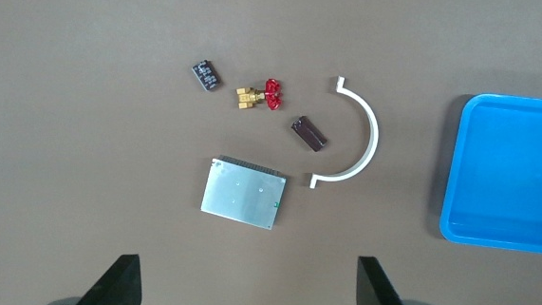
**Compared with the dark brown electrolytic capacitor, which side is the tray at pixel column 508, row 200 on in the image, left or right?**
Right.

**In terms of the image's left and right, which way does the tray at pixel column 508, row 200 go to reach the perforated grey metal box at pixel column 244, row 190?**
Left.

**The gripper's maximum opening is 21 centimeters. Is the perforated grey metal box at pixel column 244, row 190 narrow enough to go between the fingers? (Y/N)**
Y.

